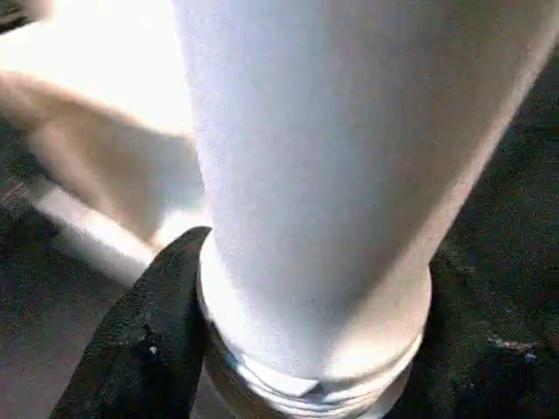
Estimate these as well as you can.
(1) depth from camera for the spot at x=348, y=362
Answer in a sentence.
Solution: The distance between the lens and the spot at x=348, y=362 is 2.6 inches.
